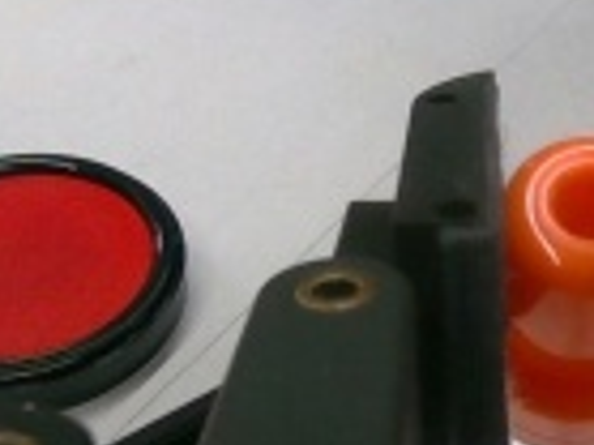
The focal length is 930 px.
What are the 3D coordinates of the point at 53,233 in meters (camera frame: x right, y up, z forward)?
(-0.053, -0.003, 0.230)

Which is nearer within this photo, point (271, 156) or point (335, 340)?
point (335, 340)

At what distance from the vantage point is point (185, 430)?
8.3 centimetres

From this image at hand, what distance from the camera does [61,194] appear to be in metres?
0.24

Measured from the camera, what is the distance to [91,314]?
21.3 centimetres

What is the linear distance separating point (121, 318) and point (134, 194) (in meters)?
0.04

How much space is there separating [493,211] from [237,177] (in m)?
0.18

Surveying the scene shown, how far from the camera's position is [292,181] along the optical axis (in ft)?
0.86

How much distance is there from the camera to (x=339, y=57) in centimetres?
30.3

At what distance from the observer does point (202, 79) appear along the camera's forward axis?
291 mm

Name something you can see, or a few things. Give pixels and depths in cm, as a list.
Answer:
- orange stamp [591, 293]: 9.2 cm

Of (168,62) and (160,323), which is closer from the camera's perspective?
(160,323)

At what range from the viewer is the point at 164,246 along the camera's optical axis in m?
0.23

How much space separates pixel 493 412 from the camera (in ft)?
0.27

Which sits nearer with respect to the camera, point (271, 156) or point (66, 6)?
point (271, 156)

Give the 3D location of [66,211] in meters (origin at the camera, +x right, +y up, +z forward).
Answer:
(-0.052, 0.002, 0.235)

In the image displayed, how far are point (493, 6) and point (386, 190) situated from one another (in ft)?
0.35

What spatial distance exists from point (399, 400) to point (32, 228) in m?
0.18
